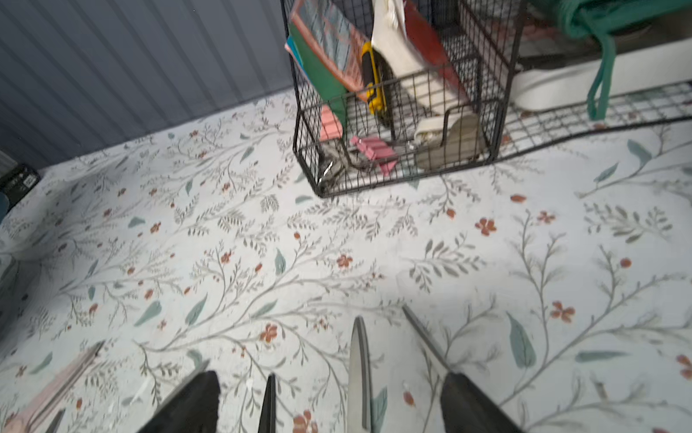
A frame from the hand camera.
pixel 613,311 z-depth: 20.4 cm
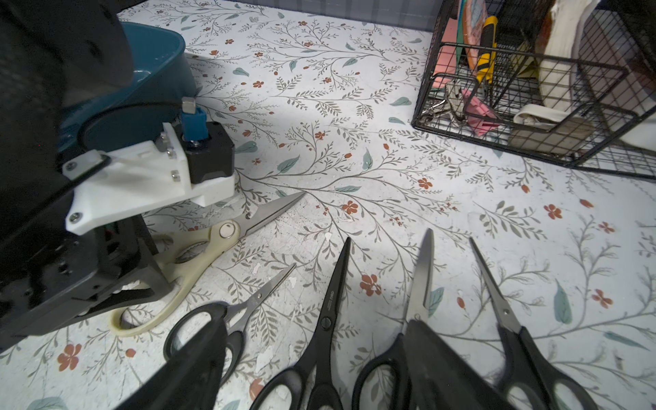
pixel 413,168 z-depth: 27.3 cm
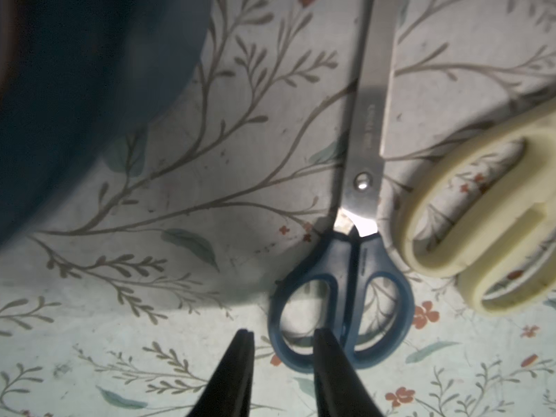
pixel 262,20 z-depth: 7.0 cm
